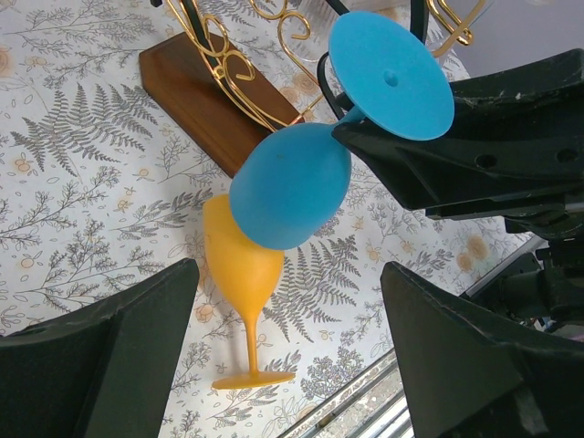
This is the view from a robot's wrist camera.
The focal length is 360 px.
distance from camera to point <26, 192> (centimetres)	32.7
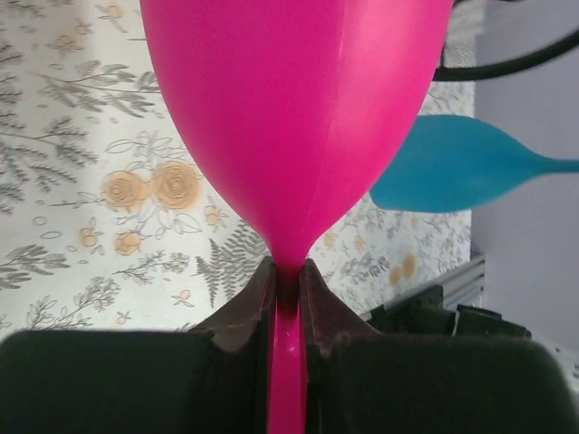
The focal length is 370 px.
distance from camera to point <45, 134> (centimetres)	22.9
